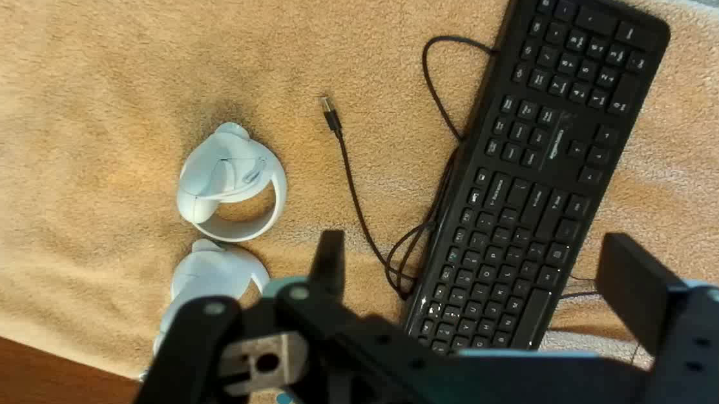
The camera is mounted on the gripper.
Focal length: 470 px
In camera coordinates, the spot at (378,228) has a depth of 45.5 centimeters.
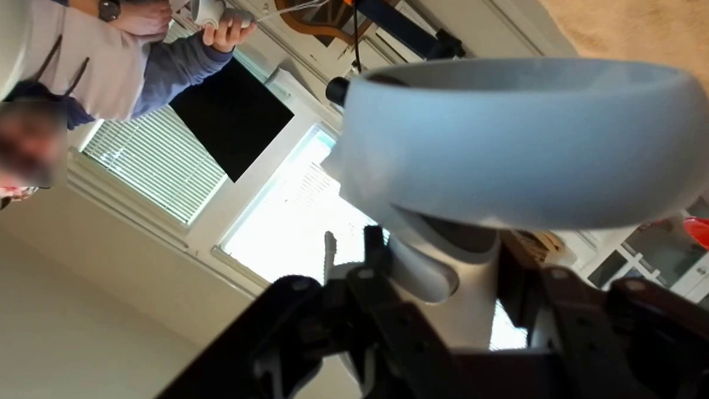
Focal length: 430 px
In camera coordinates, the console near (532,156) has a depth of 9.9 centimeters.
